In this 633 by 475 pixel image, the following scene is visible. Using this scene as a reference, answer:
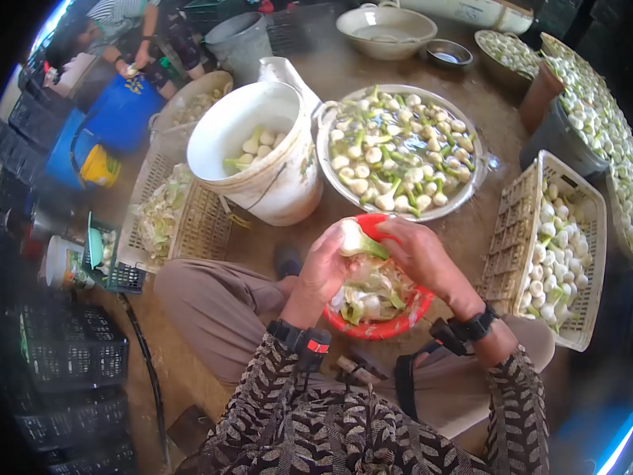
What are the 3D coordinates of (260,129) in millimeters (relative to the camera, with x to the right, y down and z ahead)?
(-189, -355, 727)

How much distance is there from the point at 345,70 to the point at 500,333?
119.3cm

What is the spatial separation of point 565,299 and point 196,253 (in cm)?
112.0

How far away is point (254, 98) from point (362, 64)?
25.68 inches

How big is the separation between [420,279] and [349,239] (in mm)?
121

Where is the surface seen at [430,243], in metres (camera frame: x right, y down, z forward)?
(0.147, 0.007, 0.292)

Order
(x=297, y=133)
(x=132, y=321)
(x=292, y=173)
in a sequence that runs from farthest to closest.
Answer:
(x=132, y=321) > (x=292, y=173) > (x=297, y=133)

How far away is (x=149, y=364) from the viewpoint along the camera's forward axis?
2.729ft

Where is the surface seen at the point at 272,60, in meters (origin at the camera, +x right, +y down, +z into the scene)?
(-0.164, -0.589, 0.642)

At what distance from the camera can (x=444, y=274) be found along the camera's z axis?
0.275 metres

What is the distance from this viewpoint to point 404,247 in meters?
0.301

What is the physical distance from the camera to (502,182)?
0.723 m

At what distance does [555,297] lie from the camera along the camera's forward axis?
0.395 m

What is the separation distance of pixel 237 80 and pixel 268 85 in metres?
0.530

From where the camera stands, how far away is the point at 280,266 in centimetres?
78.6

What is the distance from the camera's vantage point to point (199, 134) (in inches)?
21.36

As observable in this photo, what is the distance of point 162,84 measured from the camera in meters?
1.038

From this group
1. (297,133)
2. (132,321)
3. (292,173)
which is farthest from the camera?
(132,321)

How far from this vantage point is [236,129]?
64.9cm

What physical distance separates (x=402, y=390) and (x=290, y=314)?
0.275 metres

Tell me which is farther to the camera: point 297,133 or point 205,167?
point 205,167

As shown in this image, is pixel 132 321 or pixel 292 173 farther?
pixel 132 321
